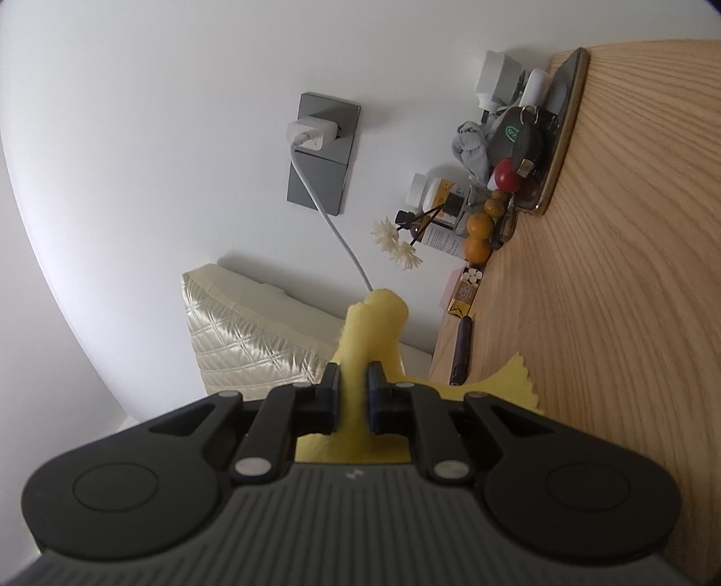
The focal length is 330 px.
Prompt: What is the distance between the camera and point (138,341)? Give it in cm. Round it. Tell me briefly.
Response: 105 cm from the camera.

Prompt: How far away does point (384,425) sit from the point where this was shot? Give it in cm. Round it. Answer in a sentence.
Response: I'd say 9 cm.

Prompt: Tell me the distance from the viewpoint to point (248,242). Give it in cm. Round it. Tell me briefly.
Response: Around 57 cm.

